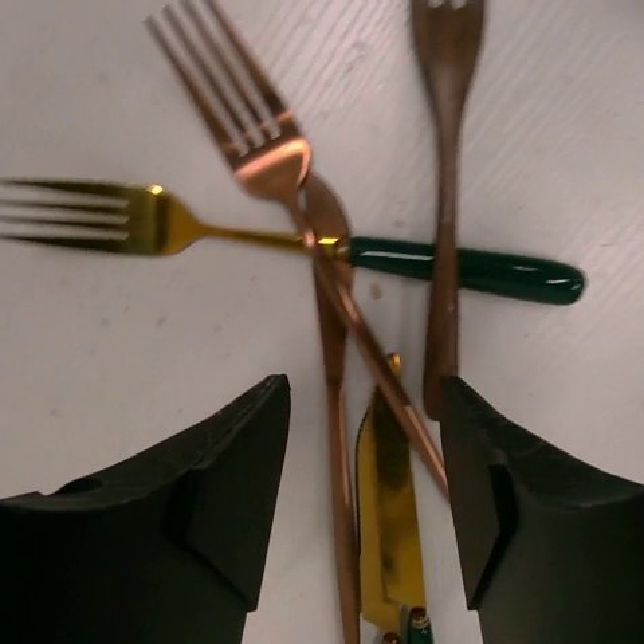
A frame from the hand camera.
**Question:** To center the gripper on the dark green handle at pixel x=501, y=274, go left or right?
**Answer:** Right for the dark green handle at pixel x=501, y=274.

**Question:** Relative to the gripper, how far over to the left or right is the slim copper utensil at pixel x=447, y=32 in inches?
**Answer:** About 1.0in to the right.

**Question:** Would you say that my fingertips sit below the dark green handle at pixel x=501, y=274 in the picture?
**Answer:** Yes.

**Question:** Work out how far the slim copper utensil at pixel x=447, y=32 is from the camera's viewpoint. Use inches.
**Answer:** It's roughly 6.2in from the lens.

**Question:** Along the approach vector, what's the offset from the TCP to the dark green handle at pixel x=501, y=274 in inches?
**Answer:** Close to 1.7in.

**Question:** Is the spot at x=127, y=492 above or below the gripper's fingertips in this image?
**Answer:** The spot at x=127, y=492 appears below the gripper's fingertips in the image.

